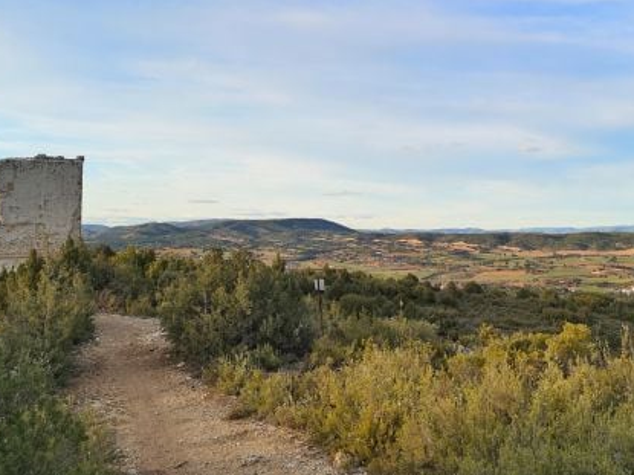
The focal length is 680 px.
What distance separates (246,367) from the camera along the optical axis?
390 inches

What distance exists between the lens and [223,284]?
464 inches

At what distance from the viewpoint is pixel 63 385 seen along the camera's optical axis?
9.98 m

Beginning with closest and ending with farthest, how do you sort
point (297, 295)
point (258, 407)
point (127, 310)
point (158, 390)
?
1. point (258, 407)
2. point (158, 390)
3. point (297, 295)
4. point (127, 310)

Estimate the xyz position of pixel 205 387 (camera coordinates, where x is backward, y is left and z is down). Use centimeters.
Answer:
(-994, 165, 221)

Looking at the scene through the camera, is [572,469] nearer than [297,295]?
Yes

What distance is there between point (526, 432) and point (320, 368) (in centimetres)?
396

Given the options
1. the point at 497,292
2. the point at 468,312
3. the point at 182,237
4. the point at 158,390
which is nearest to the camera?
the point at 158,390

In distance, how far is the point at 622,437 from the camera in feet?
16.8

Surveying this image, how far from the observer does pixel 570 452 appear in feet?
16.4

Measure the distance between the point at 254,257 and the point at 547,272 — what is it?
165 ft

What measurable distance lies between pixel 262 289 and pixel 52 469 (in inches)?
278

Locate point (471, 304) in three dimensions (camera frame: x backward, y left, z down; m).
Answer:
(-31.25, -7.02, 3.07)

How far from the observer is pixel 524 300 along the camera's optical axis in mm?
34783

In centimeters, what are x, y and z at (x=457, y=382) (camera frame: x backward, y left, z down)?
(-762, -156, 161)

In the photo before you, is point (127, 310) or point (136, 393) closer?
point (136, 393)

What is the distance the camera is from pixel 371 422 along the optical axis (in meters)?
6.69

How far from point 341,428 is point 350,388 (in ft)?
2.24

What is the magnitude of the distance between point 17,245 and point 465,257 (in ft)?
177

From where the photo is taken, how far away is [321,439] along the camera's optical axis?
7.11 m

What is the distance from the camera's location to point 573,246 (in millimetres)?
80453

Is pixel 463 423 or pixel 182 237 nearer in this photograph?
pixel 463 423

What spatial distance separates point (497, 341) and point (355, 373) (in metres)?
3.63
